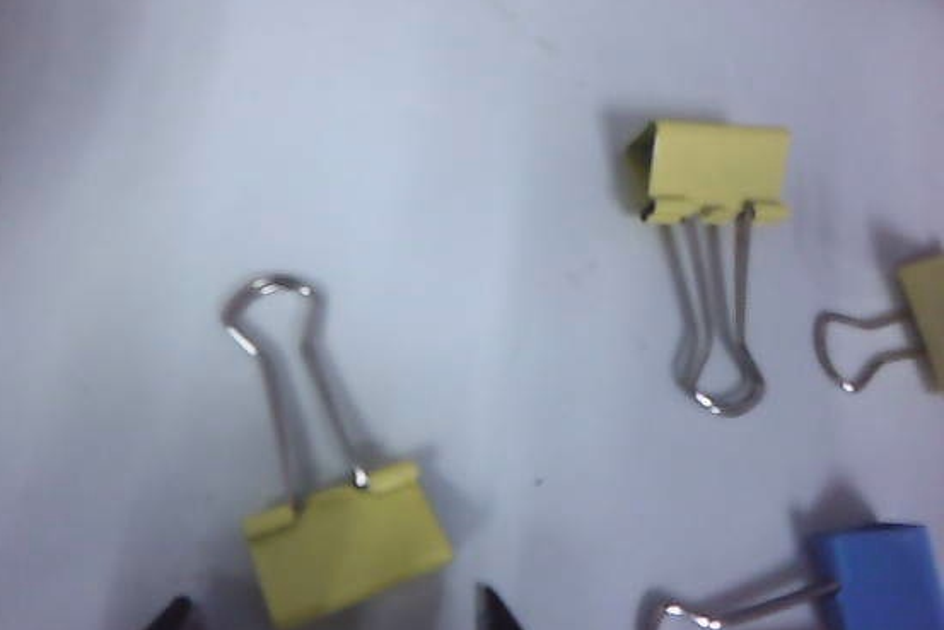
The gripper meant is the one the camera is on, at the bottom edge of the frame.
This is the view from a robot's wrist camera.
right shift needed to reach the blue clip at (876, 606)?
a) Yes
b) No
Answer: a) Yes
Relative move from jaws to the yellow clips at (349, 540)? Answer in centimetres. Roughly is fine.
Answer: right 0 cm, up 0 cm and forward 1 cm
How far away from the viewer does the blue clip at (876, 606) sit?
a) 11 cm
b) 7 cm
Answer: a) 11 cm
